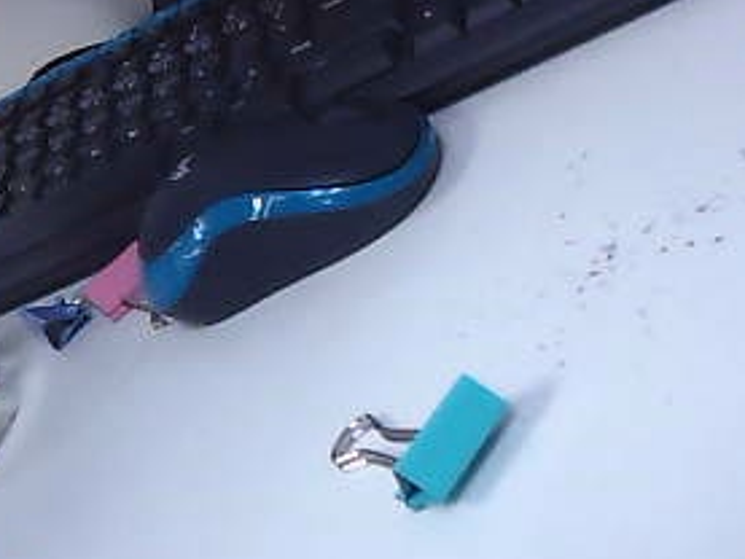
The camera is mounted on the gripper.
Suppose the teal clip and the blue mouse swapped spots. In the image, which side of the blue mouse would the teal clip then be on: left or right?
left
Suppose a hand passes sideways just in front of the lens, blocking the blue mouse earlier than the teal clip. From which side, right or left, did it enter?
left
